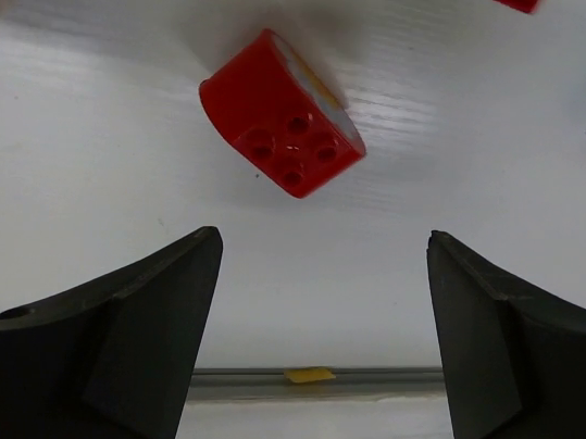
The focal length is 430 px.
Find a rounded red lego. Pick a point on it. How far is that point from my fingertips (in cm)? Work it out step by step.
Where the fingertips would meet: at (318, 238), depth ≈ 14.9 cm
Rounded red lego: at (281, 121), depth ≈ 14.5 cm
Ahead = object depth − fingertip depth = 14.5 − 14.9 = -0.4 cm
Right of the fingertips ≈ -1.3 cm
Down from the fingertips ≈ -4.0 cm
Straight-line distance = √(ahead² + right² + down²) = √((-0.4)² + (-1.3)² + (-4.0)²) = 4.2 cm
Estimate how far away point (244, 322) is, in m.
0.283
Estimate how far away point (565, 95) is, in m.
0.207
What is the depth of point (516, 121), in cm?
21.2
